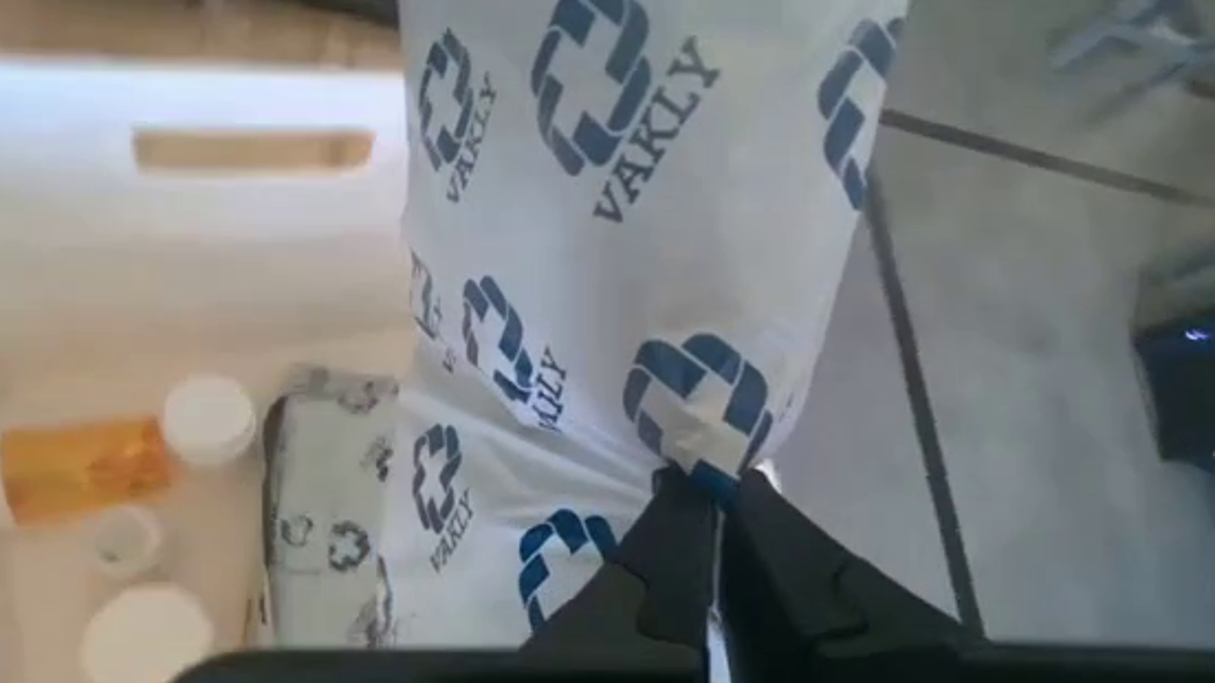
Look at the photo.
Question: If arms enter from the left and right edges of the photo and the nearer arm always does the grasp, should the left arm take the white cap at (210, 408)?
Answer: yes

Question: Ignoring the half of the frame that the white cap at (210, 408) is in, which half remains to look at, right or left?
Answer: right

